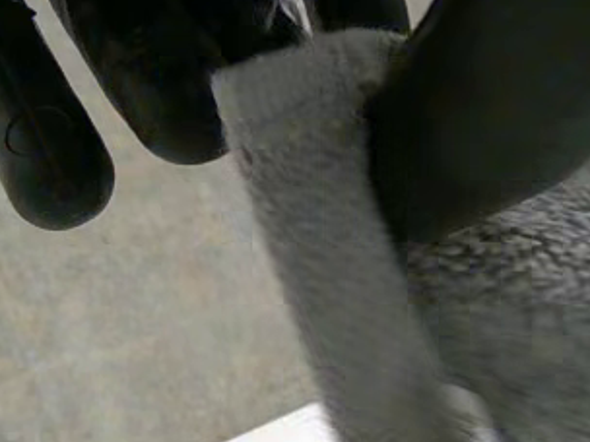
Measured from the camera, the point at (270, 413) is 0.734 m away.
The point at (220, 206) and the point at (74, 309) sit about 0.163 m from each other.
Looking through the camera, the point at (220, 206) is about 0.715 m away.
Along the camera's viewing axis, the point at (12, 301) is 0.679 m out.
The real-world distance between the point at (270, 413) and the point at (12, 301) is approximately 0.262 m.
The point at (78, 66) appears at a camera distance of 0.680 m.
